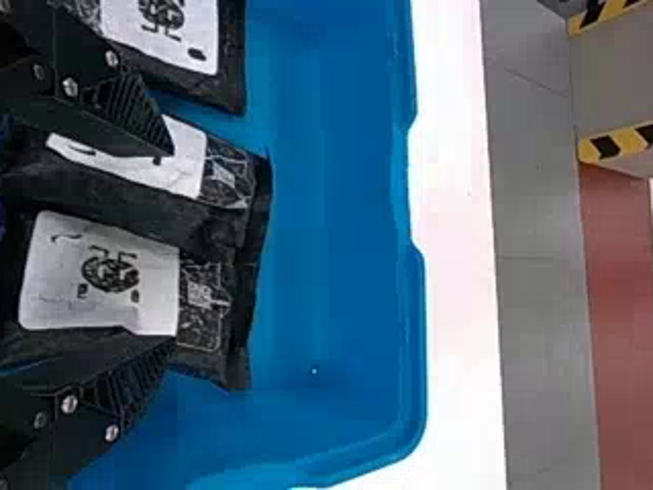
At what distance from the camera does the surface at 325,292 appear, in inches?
12.1 inches

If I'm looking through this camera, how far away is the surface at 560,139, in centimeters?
202.4 centimeters

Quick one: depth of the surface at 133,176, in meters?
0.198 meters

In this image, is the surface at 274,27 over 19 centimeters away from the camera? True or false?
True

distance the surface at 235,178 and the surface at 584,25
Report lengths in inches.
96.6 inches

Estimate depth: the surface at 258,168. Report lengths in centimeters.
25.3 centimeters

